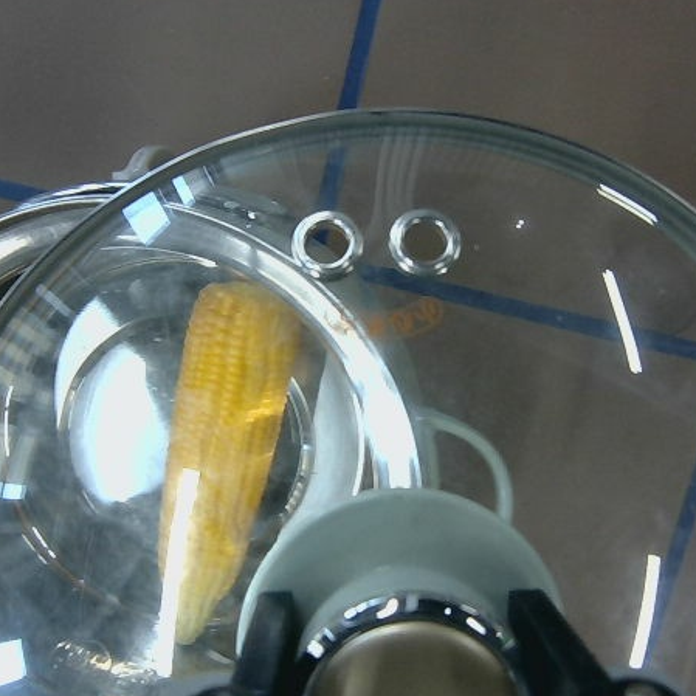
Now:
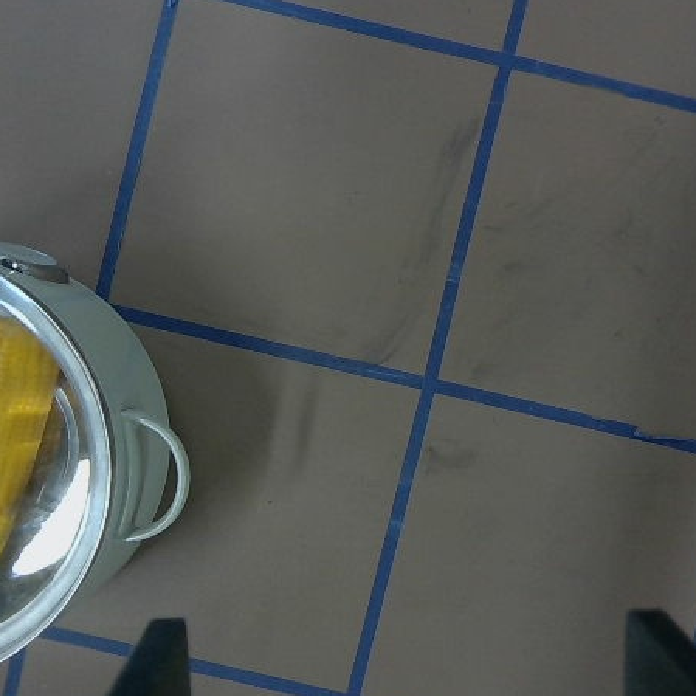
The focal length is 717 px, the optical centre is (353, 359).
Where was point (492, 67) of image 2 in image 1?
out of view
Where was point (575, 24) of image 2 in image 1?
out of view
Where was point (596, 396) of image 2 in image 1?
out of view
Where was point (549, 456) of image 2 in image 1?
out of view
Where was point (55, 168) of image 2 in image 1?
[255, 79]
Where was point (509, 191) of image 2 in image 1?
out of view
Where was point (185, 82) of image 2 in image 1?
out of view
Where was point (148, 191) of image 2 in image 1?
[377, 108]
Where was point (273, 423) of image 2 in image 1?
[533, 408]
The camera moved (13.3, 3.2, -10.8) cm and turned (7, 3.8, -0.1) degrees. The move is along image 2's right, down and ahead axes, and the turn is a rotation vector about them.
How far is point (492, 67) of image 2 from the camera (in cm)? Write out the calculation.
Same point in image 1: out of view, so can't triangulate
Estimated depth ≈ 51.1 cm
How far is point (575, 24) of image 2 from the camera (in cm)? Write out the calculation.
Same point in image 1: out of view, so can't triangulate
Estimated depth ≈ 51.0 cm
